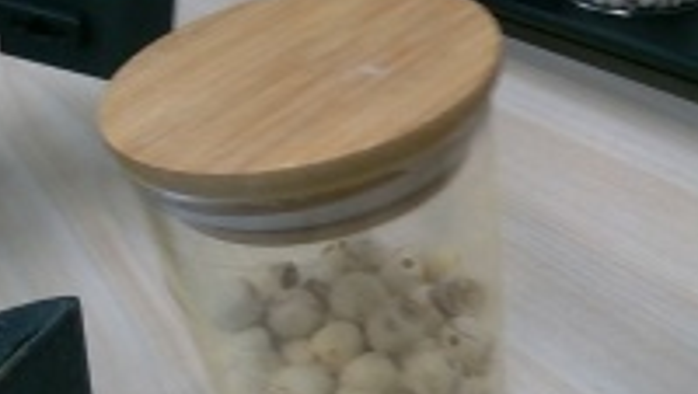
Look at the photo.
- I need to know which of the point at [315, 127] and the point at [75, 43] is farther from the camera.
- The point at [75, 43] is the farther one.
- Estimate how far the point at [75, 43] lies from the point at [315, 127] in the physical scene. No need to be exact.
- Just about 13 centimeters.
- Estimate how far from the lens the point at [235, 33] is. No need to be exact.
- It's about 12 centimeters away.
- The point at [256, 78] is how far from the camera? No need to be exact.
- The depth is 11 centimeters.
